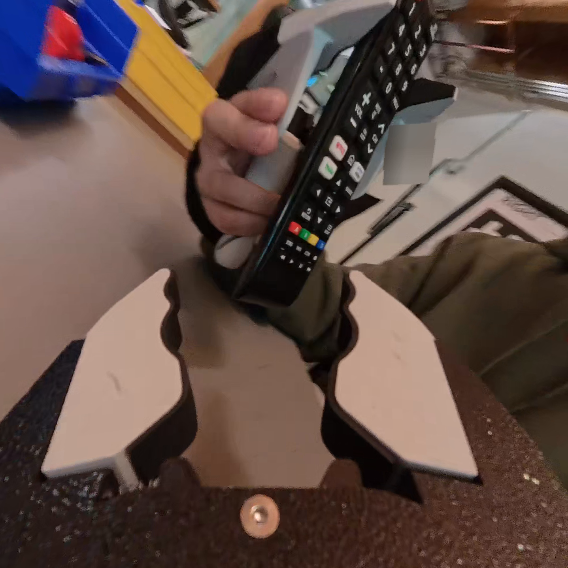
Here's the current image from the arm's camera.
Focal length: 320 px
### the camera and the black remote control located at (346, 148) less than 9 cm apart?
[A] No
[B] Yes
[A] No

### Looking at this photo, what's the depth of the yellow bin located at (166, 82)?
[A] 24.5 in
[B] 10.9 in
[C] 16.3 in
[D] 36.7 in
[A] 24.5 in

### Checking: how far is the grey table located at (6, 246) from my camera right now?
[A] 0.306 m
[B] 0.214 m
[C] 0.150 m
[C] 0.150 m

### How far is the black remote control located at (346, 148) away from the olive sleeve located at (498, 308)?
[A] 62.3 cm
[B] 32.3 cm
[B] 32.3 cm

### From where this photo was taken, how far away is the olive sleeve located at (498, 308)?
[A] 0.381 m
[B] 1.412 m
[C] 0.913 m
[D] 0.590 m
[A] 0.381 m

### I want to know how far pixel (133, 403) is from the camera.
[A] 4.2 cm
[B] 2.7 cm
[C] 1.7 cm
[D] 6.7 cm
[D] 6.7 cm

